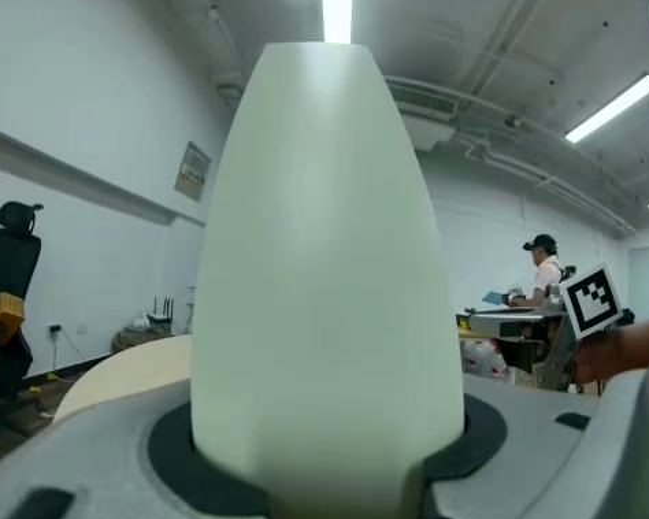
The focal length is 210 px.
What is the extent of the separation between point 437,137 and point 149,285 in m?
3.53

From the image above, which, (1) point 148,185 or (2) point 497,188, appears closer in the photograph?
(1) point 148,185

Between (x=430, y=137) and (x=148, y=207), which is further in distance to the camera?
(x=430, y=137)

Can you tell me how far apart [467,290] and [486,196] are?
1.40 metres

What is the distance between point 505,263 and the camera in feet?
7.97

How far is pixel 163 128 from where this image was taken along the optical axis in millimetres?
1355

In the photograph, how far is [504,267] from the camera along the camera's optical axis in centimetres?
242.4

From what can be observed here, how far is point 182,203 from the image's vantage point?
1.85m

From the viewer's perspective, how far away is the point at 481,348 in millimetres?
2080

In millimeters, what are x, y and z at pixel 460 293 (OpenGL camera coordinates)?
(1778, -446, -2406)

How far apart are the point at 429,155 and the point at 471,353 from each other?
268.5 cm

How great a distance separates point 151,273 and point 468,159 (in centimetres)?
420.2

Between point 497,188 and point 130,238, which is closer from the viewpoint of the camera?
point 130,238

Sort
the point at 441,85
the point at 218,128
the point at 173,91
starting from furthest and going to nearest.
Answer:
1. the point at 218,128
2. the point at 441,85
3. the point at 173,91

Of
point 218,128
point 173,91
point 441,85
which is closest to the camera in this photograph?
point 173,91

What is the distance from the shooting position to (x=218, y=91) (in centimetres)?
189.7

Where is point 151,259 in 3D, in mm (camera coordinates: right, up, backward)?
(-1660, 2, -1640)

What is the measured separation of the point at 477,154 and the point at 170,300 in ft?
13.08

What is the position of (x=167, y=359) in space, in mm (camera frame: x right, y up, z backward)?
(-464, -297, -490)

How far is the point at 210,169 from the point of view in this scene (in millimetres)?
2176

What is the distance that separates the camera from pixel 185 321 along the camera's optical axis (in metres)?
2.09

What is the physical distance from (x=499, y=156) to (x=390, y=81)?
168.6cm

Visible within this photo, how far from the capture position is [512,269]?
2423 mm
